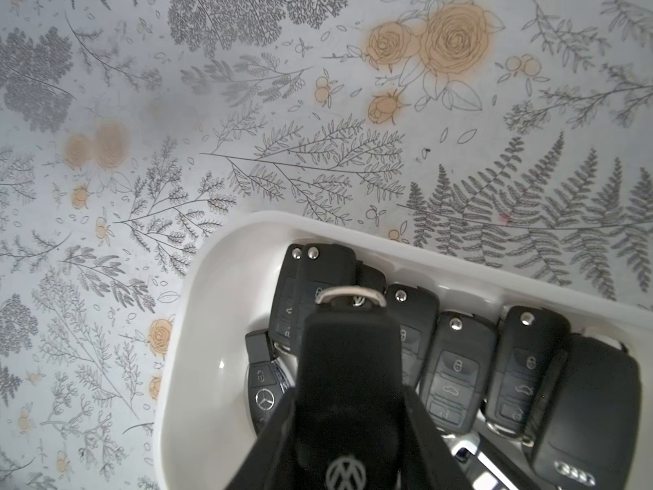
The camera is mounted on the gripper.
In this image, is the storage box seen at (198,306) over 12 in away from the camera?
No

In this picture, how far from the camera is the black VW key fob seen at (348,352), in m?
0.082 m

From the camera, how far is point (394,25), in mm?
178 mm

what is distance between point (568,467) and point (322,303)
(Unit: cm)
13.6 cm

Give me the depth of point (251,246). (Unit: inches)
6.5 in

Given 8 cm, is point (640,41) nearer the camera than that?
No

